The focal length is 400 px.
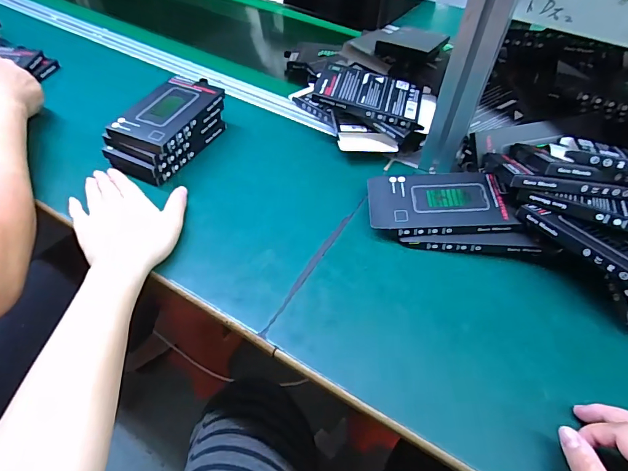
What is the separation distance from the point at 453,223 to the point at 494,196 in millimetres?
60

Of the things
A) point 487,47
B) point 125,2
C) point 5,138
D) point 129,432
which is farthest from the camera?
point 125,2

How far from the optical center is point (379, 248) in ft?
1.41

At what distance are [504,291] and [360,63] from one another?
0.36 metres

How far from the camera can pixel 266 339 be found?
0.36 meters

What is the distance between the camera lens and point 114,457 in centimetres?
88.3

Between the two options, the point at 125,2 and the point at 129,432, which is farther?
the point at 125,2

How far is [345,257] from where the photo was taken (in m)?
0.42

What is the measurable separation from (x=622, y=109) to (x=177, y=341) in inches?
34.97

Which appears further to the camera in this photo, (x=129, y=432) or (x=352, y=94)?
(x=129, y=432)

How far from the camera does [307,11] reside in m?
0.84

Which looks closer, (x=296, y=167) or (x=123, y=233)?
(x=123, y=233)

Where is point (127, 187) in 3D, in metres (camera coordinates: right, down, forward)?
(-0.211, -0.055, 0.454)

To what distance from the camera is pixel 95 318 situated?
32.8cm

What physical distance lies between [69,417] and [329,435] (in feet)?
2.54

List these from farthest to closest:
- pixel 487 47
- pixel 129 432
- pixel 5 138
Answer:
pixel 129 432, pixel 5 138, pixel 487 47

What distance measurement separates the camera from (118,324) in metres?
0.34

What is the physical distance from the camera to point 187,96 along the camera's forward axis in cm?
50.0

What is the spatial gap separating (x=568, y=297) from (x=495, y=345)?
10.3 cm

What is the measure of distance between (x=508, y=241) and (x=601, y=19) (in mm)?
215

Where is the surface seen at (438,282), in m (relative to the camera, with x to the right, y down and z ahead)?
(0.128, 0.048, 0.411)

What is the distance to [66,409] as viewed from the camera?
0.29 metres

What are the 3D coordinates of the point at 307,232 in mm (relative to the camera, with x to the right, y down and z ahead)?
(-7, -4, 443)
